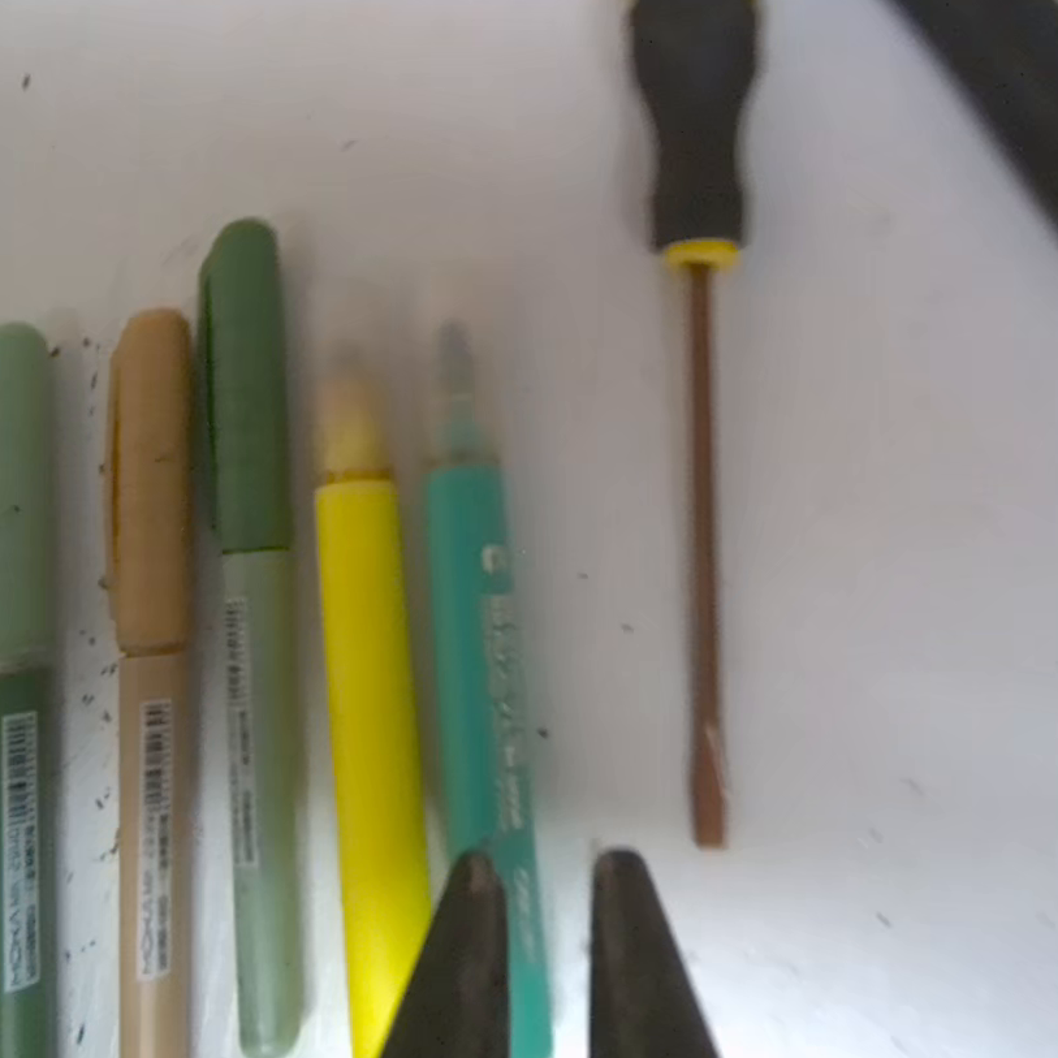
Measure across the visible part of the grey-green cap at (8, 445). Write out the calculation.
Physical span ≈ 5.9 cm
Endpoints: (5, 324), (14, 669)
Span in pixels = √((14 - 5)² + (669 - 324)²) = 345 px
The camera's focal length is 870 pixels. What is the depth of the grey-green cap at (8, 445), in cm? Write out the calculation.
Depth = focal length · physical span / span in pixels = 870 · 5.9 / 345 = 14.9 cm
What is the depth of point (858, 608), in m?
0.158
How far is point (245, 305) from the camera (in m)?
0.160
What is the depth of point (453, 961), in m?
0.076
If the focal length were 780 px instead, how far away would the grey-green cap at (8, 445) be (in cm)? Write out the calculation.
Depth = focal length · physical span / span in pixels = 780 · 5.9 / 345 = 13.3 cm
